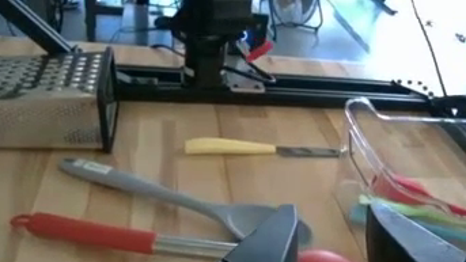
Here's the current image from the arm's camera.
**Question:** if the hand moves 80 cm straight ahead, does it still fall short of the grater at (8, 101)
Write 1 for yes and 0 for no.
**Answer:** 0

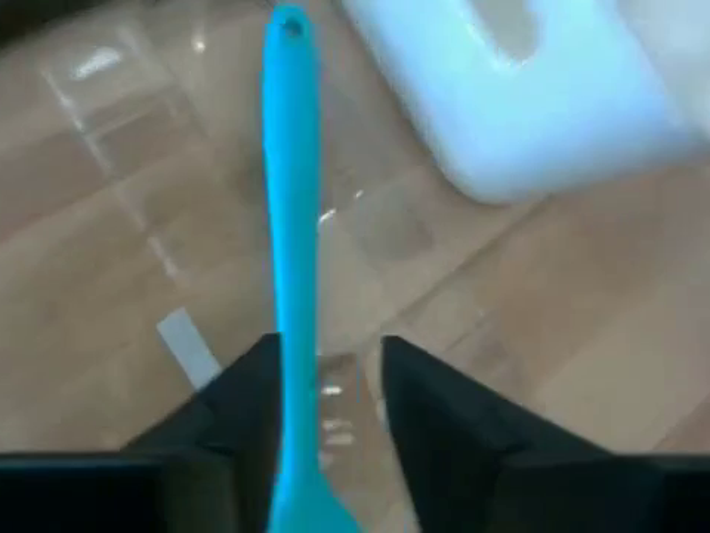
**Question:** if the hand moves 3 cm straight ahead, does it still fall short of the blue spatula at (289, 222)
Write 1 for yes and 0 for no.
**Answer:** 1

